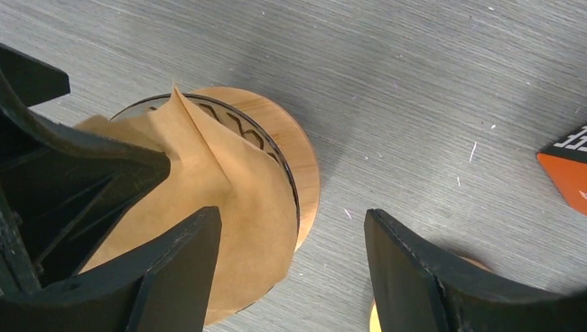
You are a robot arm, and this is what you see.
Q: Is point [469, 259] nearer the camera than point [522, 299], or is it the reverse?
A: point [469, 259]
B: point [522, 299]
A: B
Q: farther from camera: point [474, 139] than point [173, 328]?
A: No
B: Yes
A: B
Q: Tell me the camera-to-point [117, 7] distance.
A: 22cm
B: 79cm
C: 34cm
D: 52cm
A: C
